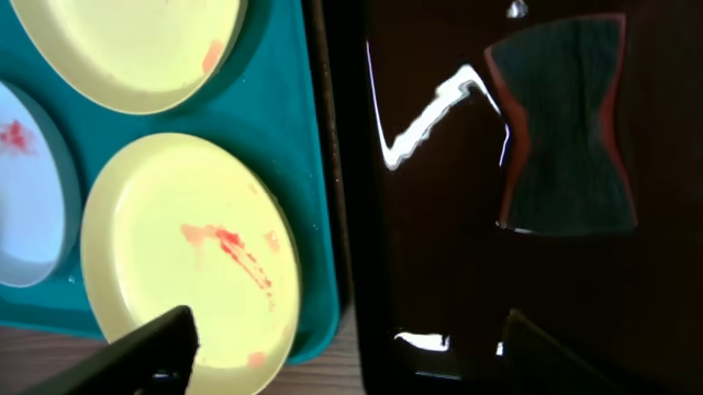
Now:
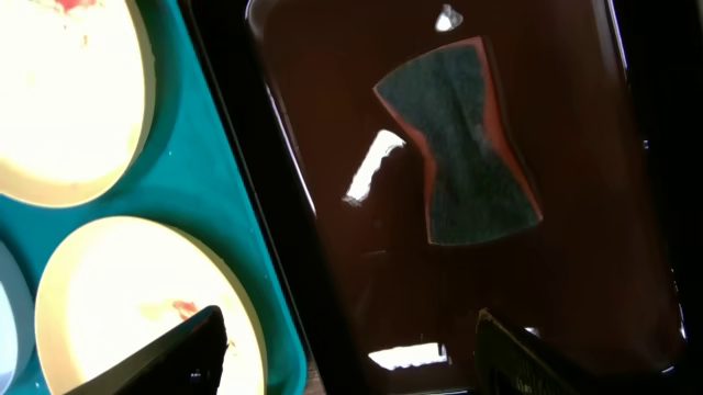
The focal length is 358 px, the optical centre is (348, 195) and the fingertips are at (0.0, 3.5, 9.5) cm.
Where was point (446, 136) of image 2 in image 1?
[558, 117]
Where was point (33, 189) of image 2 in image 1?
[100, 88]
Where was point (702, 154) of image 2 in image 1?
out of view
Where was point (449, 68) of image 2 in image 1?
[584, 42]
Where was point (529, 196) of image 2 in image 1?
[629, 198]
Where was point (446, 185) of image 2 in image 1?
[540, 169]
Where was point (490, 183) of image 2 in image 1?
[590, 176]
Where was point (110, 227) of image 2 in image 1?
[172, 143]
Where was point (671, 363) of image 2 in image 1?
out of view
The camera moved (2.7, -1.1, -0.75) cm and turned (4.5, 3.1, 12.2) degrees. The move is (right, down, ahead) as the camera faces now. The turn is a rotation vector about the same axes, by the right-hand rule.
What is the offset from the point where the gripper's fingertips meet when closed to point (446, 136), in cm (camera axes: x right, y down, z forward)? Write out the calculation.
Match in image 1: (558, 117)
Lens distortion: small
With the camera's turn undone = (558, 117) rotated by (-4.5, -3.1, -12.2) degrees = (512, 109)
Parallax in x = 512 - 446 = 66 px
Pixels from centre = 512 - 348 = 164 px
Depth = (focal length * move right - pixels from centre * move ahead) / parallax = (358 * 2.7 - 164 * (-0.75)) / 66 = (966.6 - (-123)) / 66 = 1089.6 / 66 = 16.5 cm
Right of the camera = (x - centre x) * depth / focal length = (446 - 348) * 16.5 / 358 = 4.5 cm
Down from the camera = (y - centre y) * depth / focal length = (136 - 195) * 16.5 / 358 = -2.7 cm
From the fingertips = (right, down, depth) - fingertips = (4.5, -2.7, 16.5) - (0.0, 3.5, 9.5) = (4.5, -6.2, 7.0) cm
Would the fingertips close on that exact spot? no
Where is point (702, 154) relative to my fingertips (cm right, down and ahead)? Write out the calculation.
Match in image 1: out of view, so can't triangulate
Depth: about 14.8 cm
Right of the camera: about 14.8 cm
Down from the camera: about -1.8 cm
From the fingertips = (right, down, depth) - fingertips = (14.8, -1.8, 14.8) - (0.0, 3.5, 9.5) = (14.8, -5.3, 5.3) cm
Would the fingertips close on that exact spot? no
